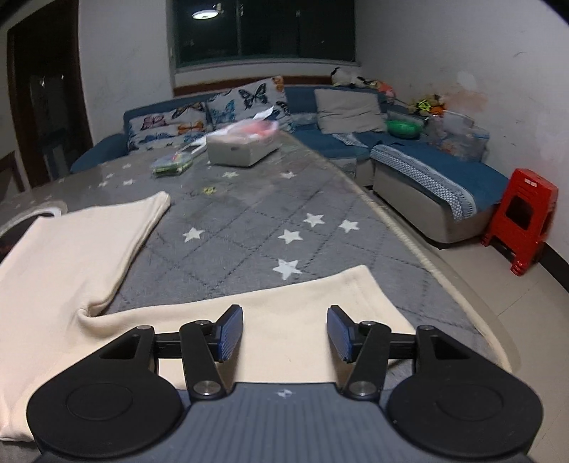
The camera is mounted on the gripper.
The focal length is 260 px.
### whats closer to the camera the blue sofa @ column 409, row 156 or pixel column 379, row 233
pixel column 379, row 233

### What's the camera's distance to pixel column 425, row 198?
around 123.3cm

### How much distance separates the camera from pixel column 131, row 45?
around 136.1cm

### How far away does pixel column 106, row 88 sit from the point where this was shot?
around 148.8cm

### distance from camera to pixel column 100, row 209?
around 30.8cm

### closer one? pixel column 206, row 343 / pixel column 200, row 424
pixel column 200, row 424

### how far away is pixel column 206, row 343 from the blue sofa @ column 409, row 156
around 161.0cm

